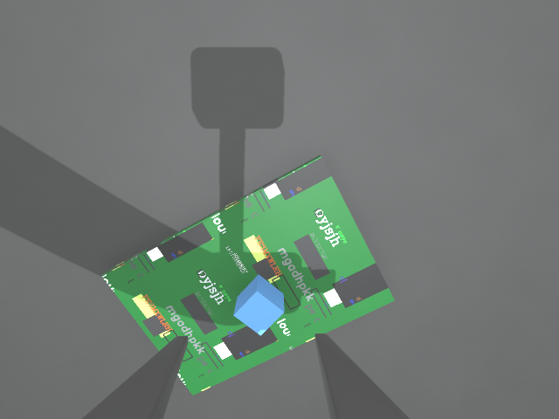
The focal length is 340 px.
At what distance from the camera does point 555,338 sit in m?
0.310

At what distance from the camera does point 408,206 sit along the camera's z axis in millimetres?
274

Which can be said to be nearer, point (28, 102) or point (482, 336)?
point (28, 102)

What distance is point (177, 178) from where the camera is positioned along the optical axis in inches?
10.45

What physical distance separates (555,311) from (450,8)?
274 millimetres

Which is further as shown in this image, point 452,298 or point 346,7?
point 452,298

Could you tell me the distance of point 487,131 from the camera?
10.17 inches

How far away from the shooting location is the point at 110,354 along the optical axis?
30.9 centimetres

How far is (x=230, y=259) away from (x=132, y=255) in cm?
8.4

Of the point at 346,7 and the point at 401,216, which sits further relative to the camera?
the point at 401,216

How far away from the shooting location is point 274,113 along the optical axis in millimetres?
253

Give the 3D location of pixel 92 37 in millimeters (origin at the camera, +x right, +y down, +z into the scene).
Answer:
(-133, -121, 238)

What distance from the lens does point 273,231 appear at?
0.268 metres

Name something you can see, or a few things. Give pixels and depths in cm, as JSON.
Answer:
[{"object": "block", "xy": [259, 305], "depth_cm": 25.5}, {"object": "book", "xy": [239, 247], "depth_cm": 27.2}]

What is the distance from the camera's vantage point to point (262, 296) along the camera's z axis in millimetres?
253

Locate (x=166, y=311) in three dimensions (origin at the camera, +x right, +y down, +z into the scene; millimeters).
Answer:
(-97, 87, 287)

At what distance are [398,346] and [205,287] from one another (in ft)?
0.607

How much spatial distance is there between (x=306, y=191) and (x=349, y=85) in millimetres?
84
